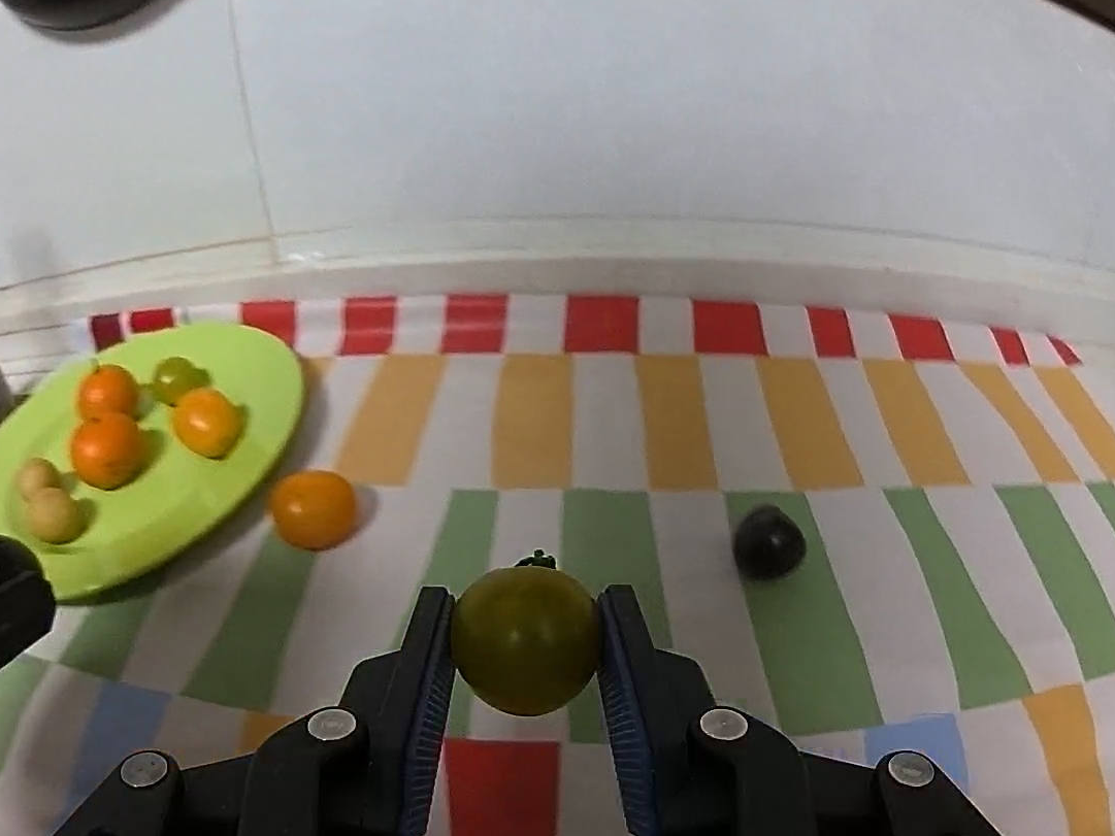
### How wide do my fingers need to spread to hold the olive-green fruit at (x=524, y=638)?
2.7 cm

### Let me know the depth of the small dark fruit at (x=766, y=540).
21.5 cm

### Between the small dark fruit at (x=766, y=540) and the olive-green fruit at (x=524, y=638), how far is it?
14.5 cm

